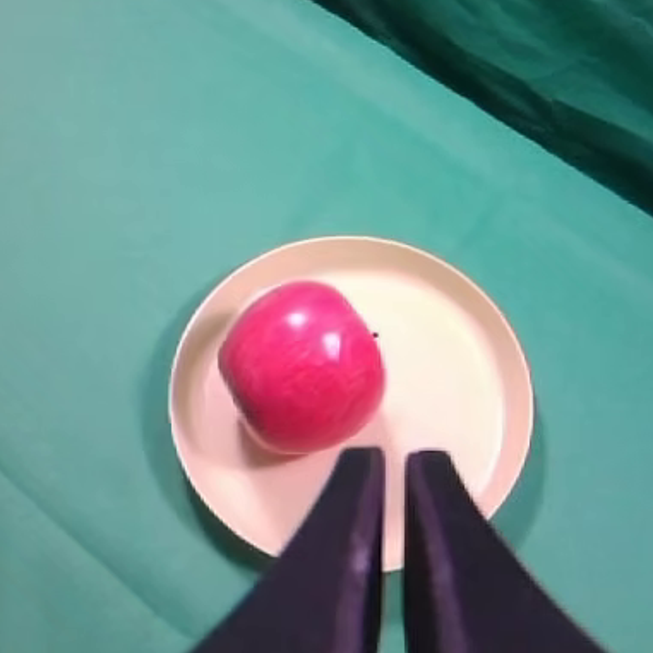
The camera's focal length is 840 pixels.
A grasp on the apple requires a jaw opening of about 66 mm.
